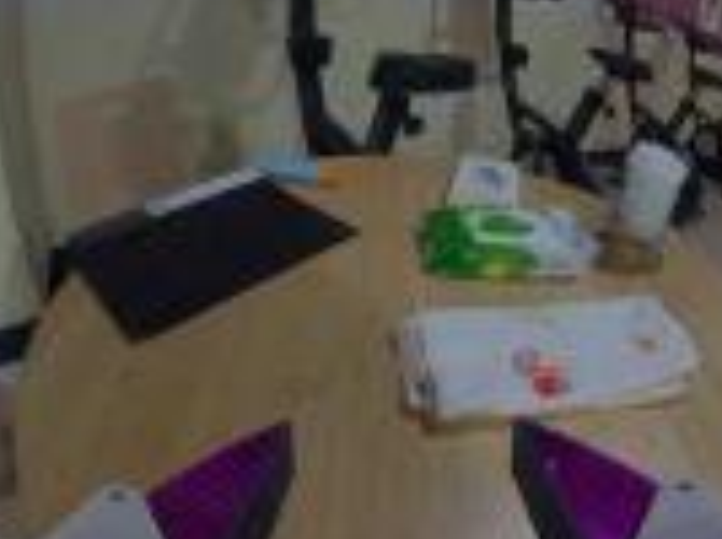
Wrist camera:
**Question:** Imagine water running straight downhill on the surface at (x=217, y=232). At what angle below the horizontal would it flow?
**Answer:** About 4 degrees

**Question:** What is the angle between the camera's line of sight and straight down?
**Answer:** About 57 degrees

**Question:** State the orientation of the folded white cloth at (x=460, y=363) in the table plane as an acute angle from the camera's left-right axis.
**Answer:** About 6 degrees

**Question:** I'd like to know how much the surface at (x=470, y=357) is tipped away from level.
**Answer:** About 6 degrees

